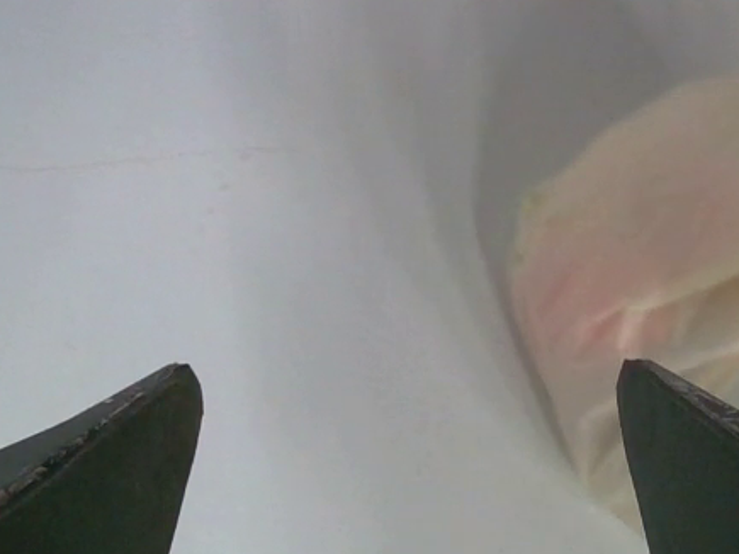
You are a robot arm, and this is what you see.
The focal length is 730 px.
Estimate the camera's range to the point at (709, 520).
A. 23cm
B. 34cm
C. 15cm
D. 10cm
D
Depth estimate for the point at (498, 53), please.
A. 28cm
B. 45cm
B
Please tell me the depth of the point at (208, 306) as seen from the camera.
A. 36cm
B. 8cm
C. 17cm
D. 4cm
A
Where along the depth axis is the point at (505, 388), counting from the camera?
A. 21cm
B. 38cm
B
